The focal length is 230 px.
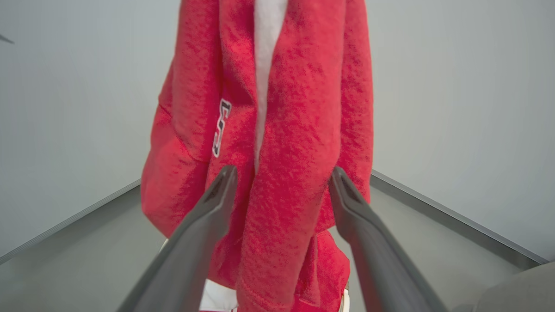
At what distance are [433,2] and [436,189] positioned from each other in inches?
17.13

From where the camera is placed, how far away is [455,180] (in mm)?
550

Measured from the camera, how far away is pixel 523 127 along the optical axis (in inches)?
16.74

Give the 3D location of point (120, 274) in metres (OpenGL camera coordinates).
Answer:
(-0.340, -0.257, -0.477)

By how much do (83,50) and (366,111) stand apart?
47.0cm

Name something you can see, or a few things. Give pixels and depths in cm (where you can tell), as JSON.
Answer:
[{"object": "basket", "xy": [345, 307]}, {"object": "hanging garment", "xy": [302, 103], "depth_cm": 9.4}]

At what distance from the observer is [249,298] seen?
11.7cm

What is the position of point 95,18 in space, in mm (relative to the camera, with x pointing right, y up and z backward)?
(-300, 227, -351)

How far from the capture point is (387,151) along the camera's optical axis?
2.048 ft

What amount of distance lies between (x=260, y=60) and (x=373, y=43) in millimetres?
524

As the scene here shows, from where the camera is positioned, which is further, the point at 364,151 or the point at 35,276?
the point at 35,276

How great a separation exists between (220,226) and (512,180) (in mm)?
657

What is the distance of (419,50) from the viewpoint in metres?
0.471

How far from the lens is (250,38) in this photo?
0.099m

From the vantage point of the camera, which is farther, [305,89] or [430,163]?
[430,163]

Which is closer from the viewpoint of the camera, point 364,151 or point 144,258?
point 364,151

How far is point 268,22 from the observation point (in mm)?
92

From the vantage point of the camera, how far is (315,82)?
9.2cm
